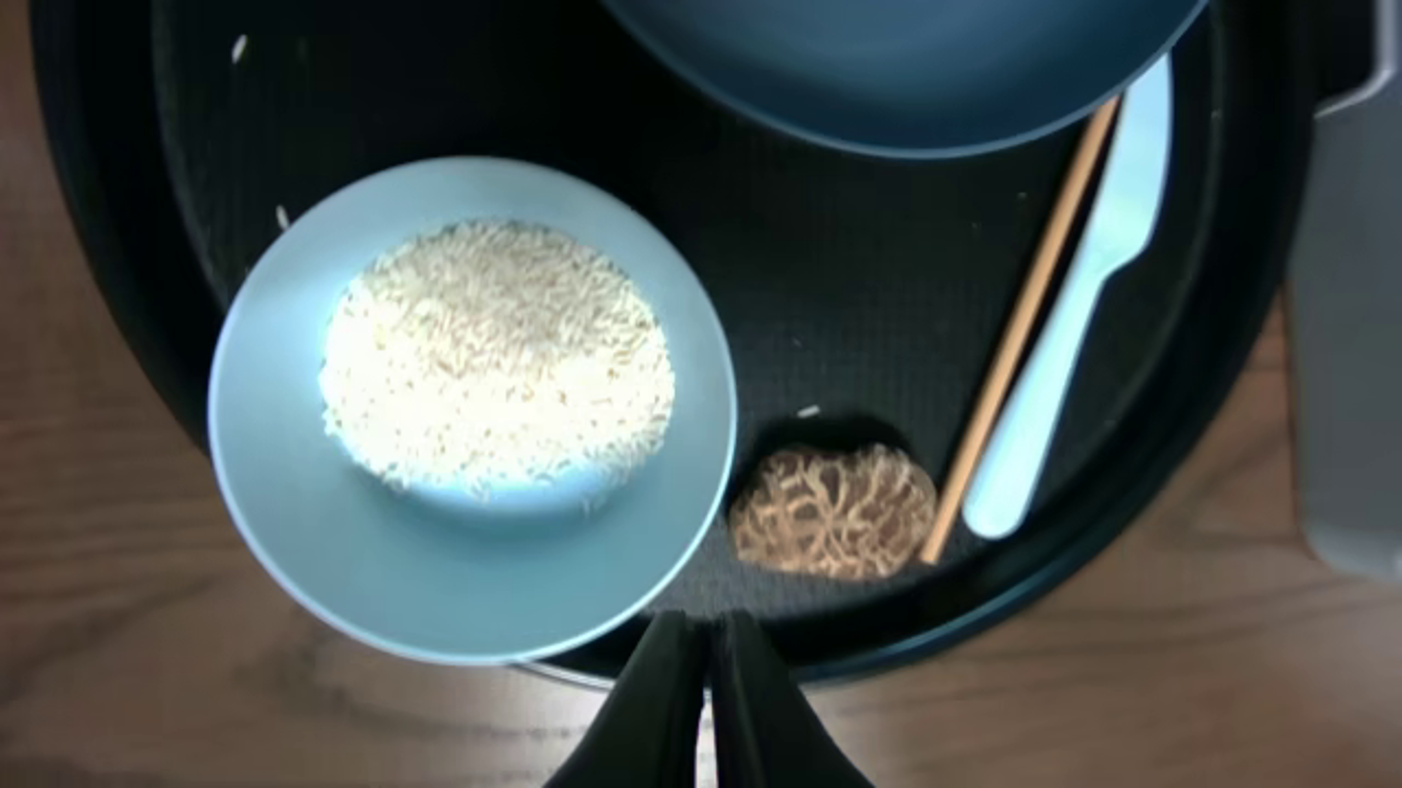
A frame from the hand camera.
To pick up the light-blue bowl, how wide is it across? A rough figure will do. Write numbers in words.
one hundred nineteen millimetres
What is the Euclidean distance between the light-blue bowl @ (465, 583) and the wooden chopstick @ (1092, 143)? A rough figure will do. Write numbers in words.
two hundred thirty-five millimetres
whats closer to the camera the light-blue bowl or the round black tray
the light-blue bowl
